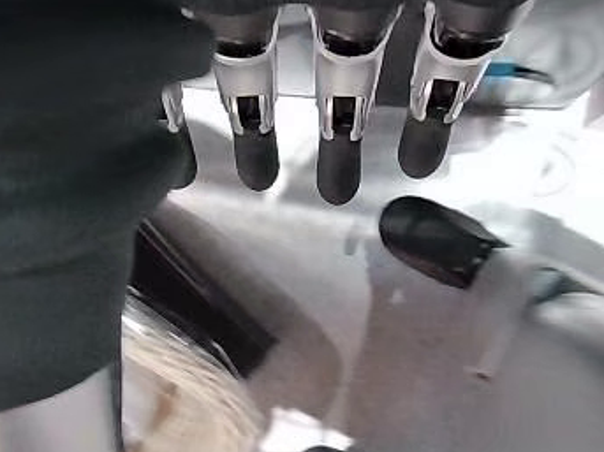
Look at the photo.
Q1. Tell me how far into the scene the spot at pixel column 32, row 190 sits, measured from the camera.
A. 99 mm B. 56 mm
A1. B

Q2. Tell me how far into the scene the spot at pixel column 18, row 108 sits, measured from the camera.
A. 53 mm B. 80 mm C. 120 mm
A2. A

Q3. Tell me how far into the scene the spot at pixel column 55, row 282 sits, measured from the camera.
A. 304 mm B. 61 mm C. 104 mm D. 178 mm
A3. B

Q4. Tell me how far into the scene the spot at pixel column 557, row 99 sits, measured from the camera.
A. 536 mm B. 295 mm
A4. A

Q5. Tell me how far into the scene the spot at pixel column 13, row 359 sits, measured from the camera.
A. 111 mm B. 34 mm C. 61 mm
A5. C

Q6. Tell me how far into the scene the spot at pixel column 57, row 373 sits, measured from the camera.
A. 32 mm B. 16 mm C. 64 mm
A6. C

